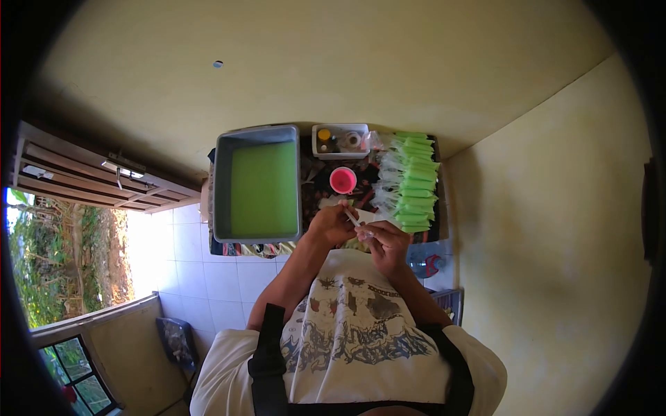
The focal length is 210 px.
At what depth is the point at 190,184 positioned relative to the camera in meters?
1.077

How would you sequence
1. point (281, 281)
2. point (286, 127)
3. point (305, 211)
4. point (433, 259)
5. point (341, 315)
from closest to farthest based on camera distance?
point (341, 315)
point (281, 281)
point (286, 127)
point (305, 211)
point (433, 259)

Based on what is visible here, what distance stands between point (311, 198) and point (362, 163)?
0.768 feet

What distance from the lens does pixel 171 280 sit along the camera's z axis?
4.533ft

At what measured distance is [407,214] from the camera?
75.5 centimetres

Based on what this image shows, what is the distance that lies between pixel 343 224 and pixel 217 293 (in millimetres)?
1460

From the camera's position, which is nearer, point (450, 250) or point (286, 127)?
point (286, 127)

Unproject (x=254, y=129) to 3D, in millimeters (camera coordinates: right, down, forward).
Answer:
(-286, -287, 686)

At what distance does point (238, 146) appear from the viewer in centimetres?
74.1

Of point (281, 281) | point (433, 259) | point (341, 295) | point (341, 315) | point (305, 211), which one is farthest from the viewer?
point (433, 259)

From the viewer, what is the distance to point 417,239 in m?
0.791

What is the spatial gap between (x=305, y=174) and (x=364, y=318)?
22.86 inches

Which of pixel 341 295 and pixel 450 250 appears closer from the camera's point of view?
pixel 341 295

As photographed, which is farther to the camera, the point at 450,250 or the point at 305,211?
the point at 450,250

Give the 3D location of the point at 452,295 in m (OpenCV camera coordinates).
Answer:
(0.756, 0.543, 1.129)

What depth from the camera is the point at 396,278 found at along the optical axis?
1.371 ft

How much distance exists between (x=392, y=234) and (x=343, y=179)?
0.378 metres

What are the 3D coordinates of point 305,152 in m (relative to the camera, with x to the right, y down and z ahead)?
(-0.111, -0.224, 0.799)

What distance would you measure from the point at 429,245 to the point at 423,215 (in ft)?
2.234

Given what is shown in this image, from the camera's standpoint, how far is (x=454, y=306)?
109.2cm

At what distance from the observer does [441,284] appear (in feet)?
4.065

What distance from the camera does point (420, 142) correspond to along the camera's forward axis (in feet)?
2.553

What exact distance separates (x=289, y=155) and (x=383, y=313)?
0.657 metres
